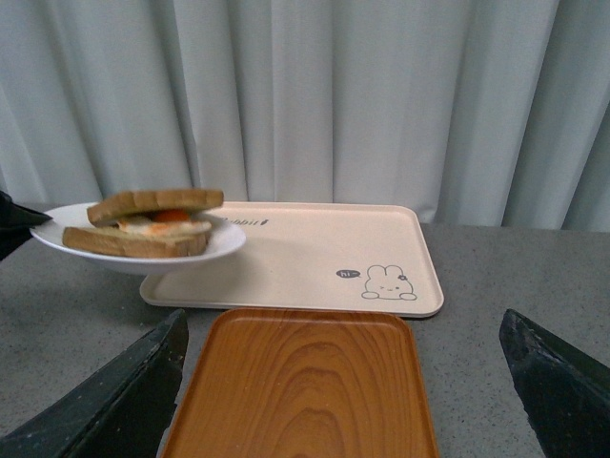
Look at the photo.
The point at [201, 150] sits 0.610 m from the camera.
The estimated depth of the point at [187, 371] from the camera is 0.383 m.
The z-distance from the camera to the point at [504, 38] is 0.500 m.
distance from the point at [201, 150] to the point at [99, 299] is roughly 0.271 m
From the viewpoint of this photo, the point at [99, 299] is 0.479 m away.
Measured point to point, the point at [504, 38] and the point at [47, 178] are 0.778 m apart.
